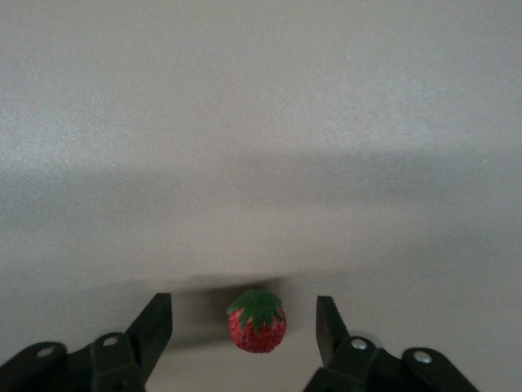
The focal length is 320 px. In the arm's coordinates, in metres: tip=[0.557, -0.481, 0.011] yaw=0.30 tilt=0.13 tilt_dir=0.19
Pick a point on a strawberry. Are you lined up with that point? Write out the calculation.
Strawberry: at (256, 314)
Where the gripper would land: (243, 319)
Error right in the picture ~ 0.006 m
Error up in the picture ~ 0.005 m
Picture right, in the arm's axes = (cos(yaw), sin(yaw)) = (cos(0.30), sin(0.30)) = (0.955, 0.296)
Picture up, in the arm's axes = (-sin(yaw), cos(yaw)) = (-0.296, 0.955)
Move = error right * picture right + error up * picture up = 0.006 * (0.955, 0.296) + 0.005 * (-0.296, 0.955) = (0.004, 0.007) m
Goal = tip + move = (0.557, -0.481) + (0.004, 0.007) = (0.561, -0.474) m
Length of the move = sqrt(0.004**2 + 0.007**2) = 0.008 m
Lined up (within 0.02 m)? 0.008 < 0.02, so yes
